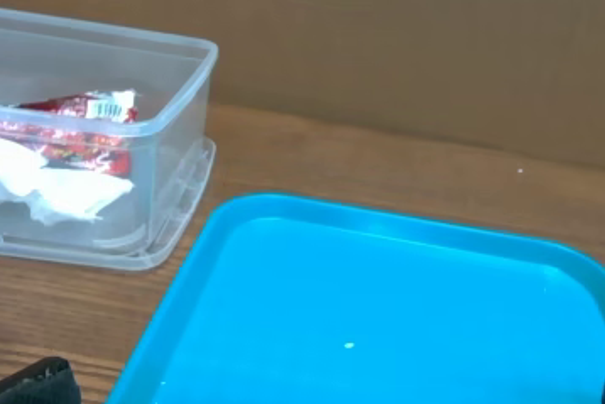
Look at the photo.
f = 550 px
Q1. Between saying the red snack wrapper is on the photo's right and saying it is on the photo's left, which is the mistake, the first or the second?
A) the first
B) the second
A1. A) the first

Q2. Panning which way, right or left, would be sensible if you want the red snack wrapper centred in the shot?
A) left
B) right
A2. A) left

